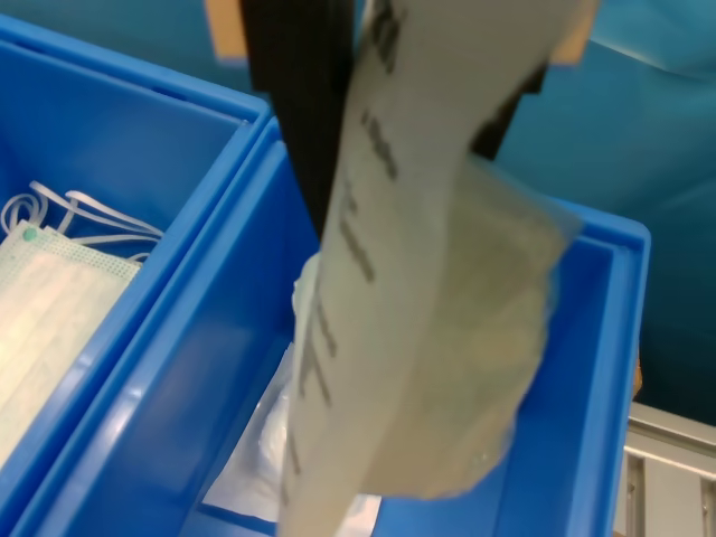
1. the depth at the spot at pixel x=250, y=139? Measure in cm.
26.5cm
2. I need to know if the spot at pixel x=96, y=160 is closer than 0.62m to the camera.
yep
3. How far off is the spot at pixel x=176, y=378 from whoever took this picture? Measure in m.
0.228m
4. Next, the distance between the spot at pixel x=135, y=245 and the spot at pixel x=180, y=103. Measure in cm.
11.8cm
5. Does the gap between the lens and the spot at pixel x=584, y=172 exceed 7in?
yep
